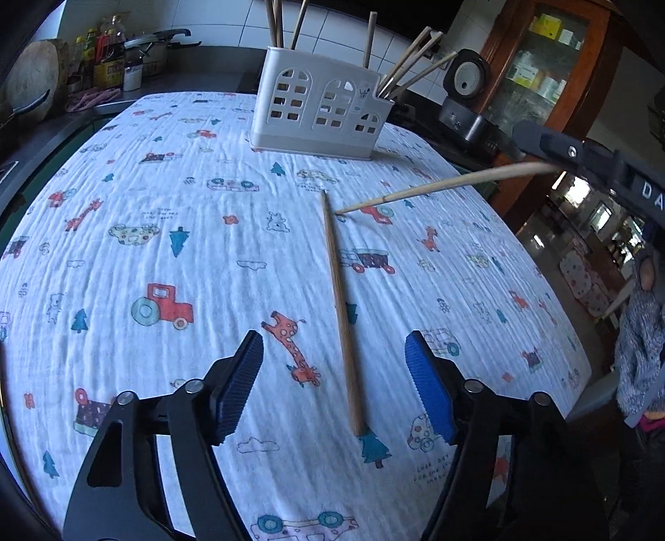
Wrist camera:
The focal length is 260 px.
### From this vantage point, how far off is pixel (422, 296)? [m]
0.220 meters

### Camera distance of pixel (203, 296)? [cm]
15.4 centimeters

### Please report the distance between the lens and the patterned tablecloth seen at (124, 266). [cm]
14.3 centimeters

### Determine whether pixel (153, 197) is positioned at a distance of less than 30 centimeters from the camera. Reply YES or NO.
YES

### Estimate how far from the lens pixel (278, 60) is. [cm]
22.0 centimeters

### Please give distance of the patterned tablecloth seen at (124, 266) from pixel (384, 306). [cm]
20.6 centimeters

